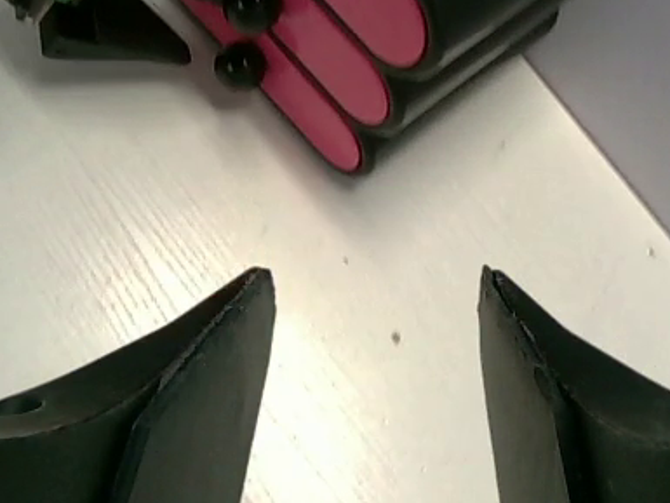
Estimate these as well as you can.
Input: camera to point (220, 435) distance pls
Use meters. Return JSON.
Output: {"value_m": 0.11}
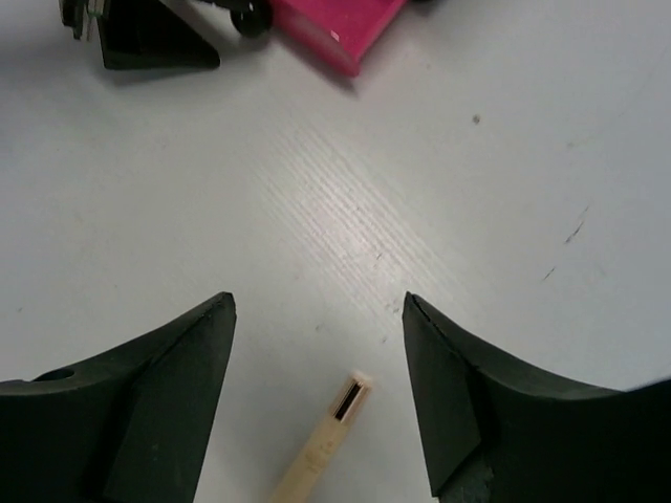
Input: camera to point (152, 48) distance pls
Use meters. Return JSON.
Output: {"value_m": 0.29}
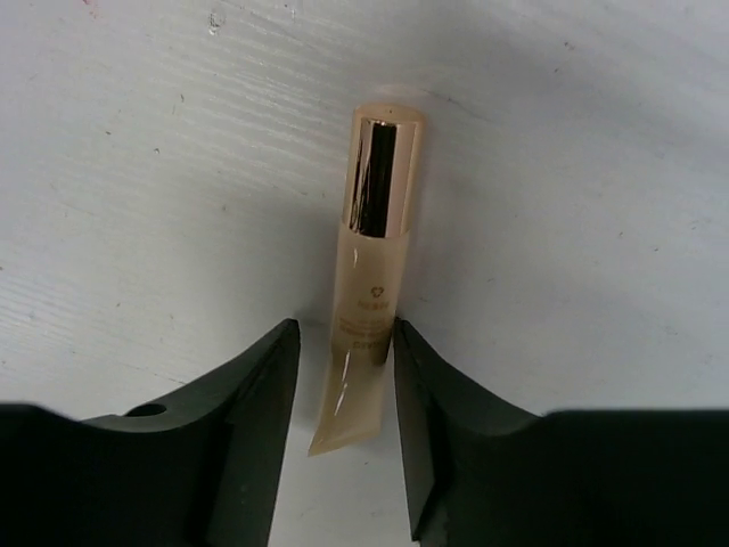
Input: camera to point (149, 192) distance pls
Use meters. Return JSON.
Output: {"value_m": 0.13}
